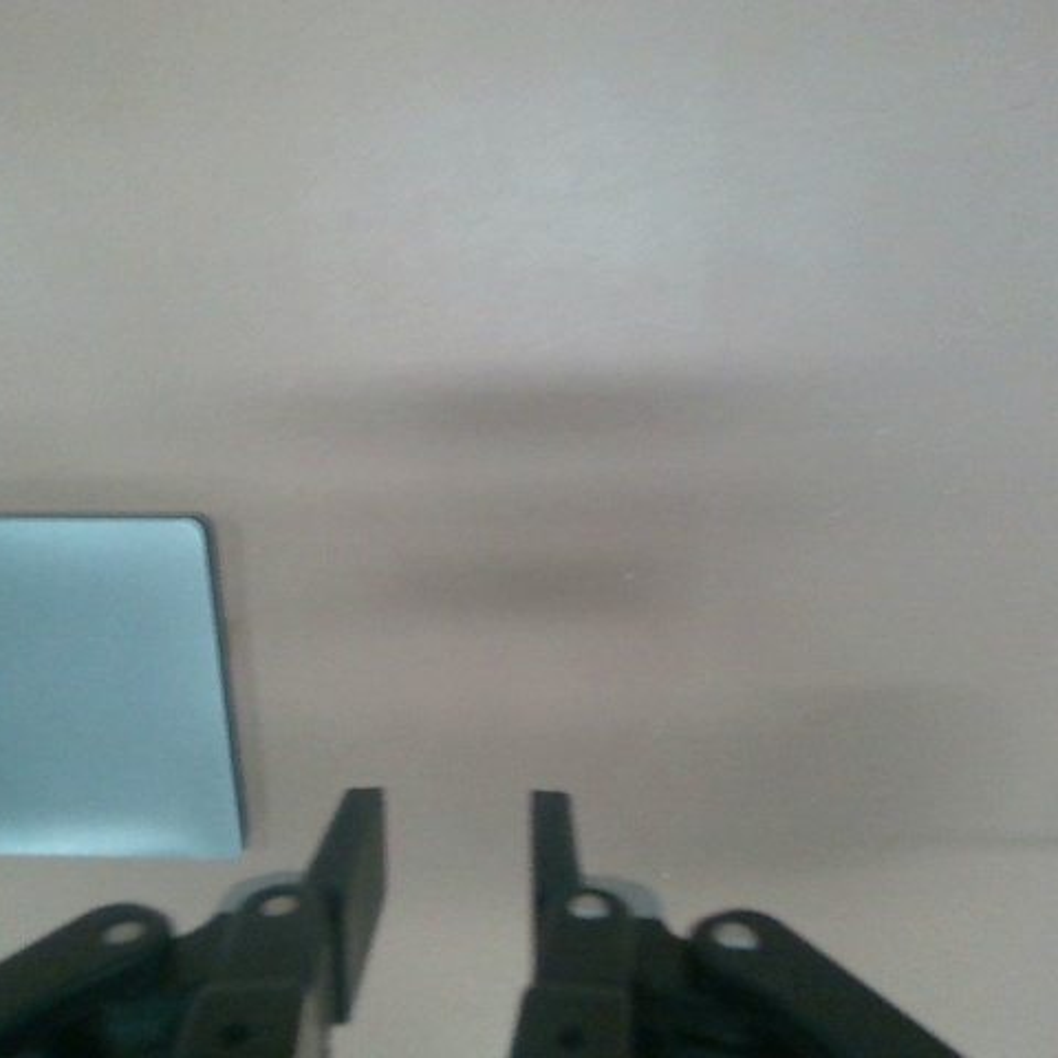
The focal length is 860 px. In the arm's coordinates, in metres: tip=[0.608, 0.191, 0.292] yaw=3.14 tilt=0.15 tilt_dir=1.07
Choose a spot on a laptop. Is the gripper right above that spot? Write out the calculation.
Laptop: at (18, 677)
Spot straight below the gripper: (529, 510)
Offset right in the picture ≈ -0.289 m
Offset up in the picture ≈ -0.094 m
Picture right, in the arm's axes = (cos(yaw), sin(yaw)) = (cos(3.14), sin(3.14)) = (-1.000, 0.002)
Picture up, in the arm's axes = (-sin(yaw), cos(yaw)) = (-0.002, -1.000)
Move = offset right × picture right + offset up × picture up = -0.289 × (-1.000, 0.002) + (-0.094) × (-0.002, -1.000) = (0.289, 0.093) m
New position = tip + move = (0.608, 0.191) + (0.289, 0.093) = (0.897, 0.284) m
Length of the move = √(0.289² + 0.093²) = 0.304 m
Lined up (within 0.02 m)? 0.304 ≥ 0.02, so no
